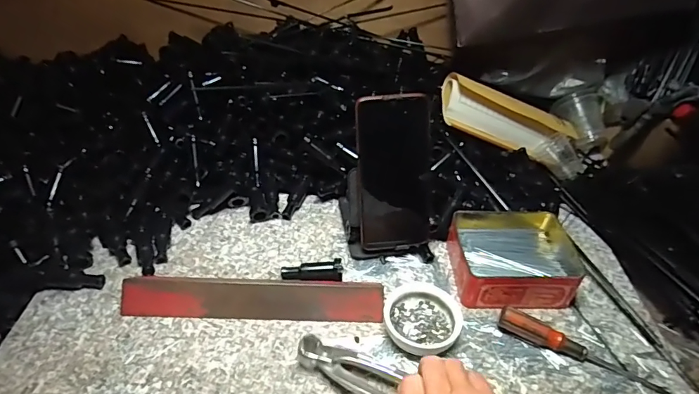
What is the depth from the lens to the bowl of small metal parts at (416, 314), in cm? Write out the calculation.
Edges: (382, 321), (463, 321)
Actual size parallel to the image plane ~ 7.8 cm
Size in pixels = 463 - 382 = 81 px
Focal length ~ 450 px
Depth = focal length * actual size / size in pixels = 450 * 7.8 / 81 = 43.3 cm
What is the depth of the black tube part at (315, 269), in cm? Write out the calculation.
Edges: (280, 270), (343, 269)
Actual size parallel to the image plane ~ 6.7 cm
Size in pixels = sqrt((343 - 280)**2 + (270 - 269)**2) = 63 px
Depth = focal length * actual size / size in pixels = 450 * 6.7 / 63 = 47.9 cm
